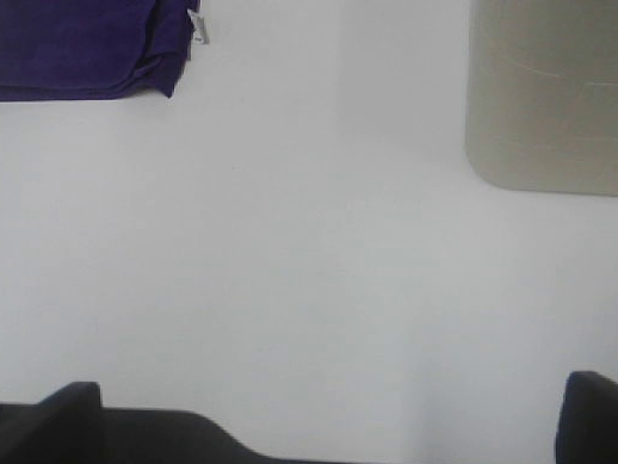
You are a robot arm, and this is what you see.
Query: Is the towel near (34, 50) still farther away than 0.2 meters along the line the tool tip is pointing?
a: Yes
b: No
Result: a
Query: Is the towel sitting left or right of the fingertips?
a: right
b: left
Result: b
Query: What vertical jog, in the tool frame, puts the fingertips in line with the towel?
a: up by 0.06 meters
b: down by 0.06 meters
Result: a
